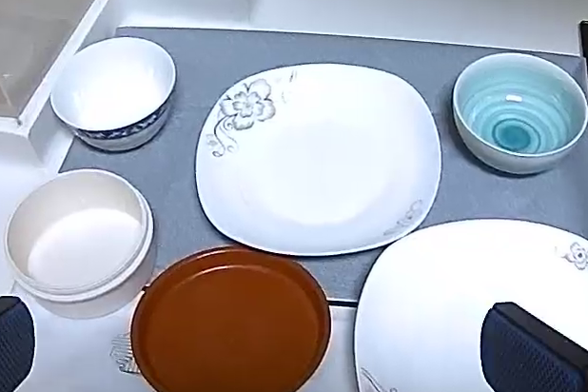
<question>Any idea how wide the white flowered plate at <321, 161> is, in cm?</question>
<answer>around 20.6cm</answer>
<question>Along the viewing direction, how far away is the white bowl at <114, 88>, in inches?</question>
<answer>around 25.9in</answer>
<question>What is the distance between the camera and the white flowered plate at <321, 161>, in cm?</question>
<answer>around 62.3cm</answer>
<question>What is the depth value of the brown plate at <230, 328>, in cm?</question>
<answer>around 52.2cm</answer>
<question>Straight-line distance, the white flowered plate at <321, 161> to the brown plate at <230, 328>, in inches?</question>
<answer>around 6.9in</answer>
